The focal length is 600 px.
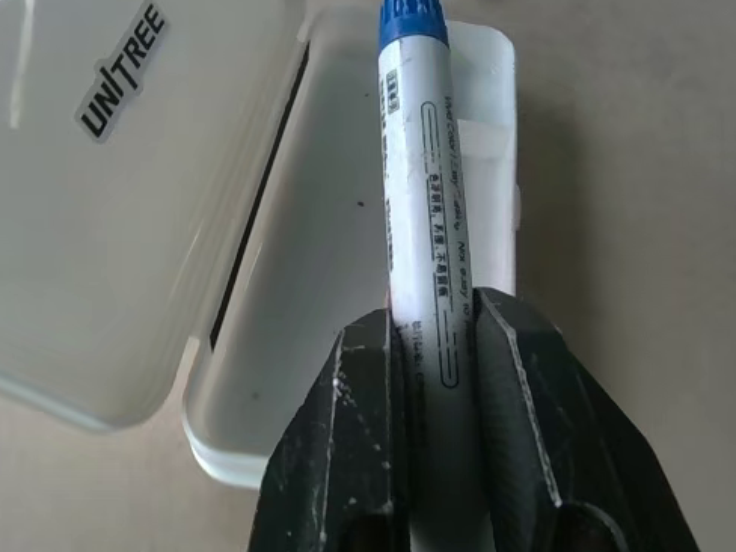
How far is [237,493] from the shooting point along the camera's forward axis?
14.3 cm

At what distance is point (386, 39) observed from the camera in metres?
0.116

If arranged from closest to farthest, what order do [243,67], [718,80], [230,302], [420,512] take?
1. [420,512]
2. [230,302]
3. [243,67]
4. [718,80]

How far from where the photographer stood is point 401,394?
0.072m

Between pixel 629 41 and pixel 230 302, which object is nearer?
pixel 230 302

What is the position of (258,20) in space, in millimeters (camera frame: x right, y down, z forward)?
(-38, -88, 207)

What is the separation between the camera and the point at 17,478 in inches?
5.44

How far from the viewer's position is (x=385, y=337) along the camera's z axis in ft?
0.275

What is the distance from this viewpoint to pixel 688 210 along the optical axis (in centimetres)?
22.3

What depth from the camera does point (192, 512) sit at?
0.140 m

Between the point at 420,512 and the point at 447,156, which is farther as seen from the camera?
the point at 447,156

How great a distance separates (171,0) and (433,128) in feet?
0.349

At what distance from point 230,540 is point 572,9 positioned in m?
0.281

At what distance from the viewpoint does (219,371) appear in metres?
0.157

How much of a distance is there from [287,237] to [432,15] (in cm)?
8.7

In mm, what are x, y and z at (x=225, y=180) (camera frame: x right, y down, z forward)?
(-42, -28, 178)

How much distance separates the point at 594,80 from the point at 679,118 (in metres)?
0.040

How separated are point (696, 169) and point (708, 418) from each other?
0.111 m

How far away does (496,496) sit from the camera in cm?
7.3

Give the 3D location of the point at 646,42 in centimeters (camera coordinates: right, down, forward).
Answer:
(13.4, -11.2, 28.3)

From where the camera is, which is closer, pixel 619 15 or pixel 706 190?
pixel 706 190

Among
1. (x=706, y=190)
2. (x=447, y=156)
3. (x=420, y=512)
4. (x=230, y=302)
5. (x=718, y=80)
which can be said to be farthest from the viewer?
(x=718, y=80)

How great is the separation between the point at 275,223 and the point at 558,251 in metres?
0.096
